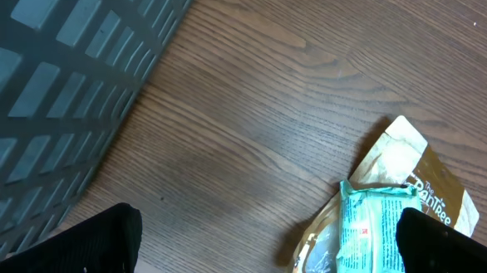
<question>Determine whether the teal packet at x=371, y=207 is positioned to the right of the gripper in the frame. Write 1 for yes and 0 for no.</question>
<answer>1</answer>
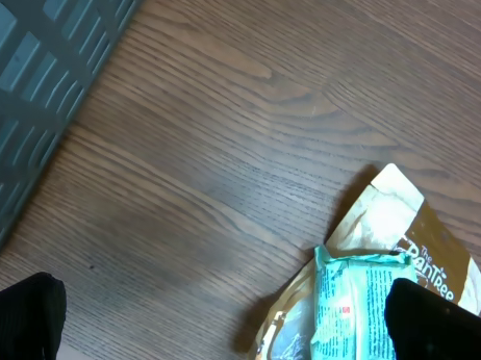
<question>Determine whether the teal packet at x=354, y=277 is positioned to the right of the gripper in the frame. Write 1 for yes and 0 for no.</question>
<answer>1</answer>
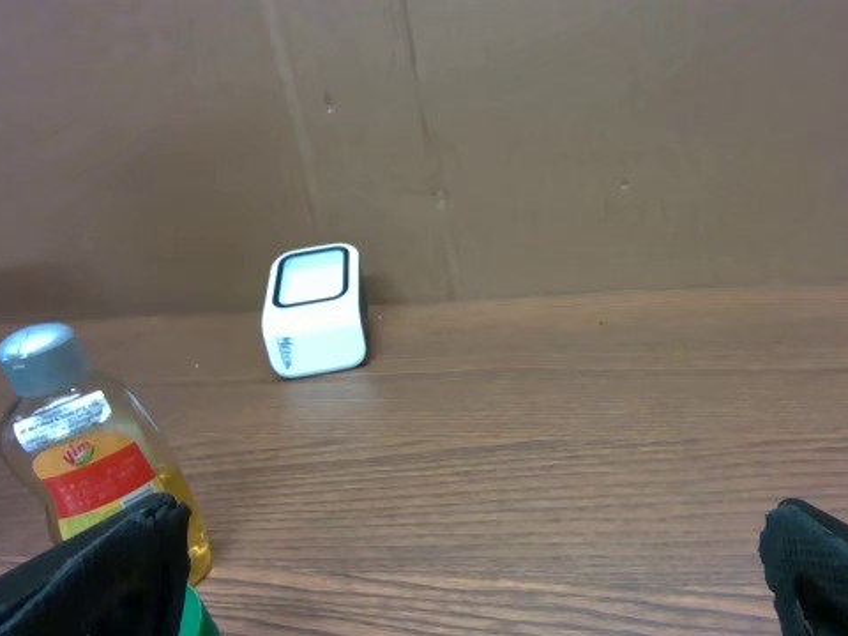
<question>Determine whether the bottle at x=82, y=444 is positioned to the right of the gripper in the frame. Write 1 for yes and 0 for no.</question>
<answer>0</answer>
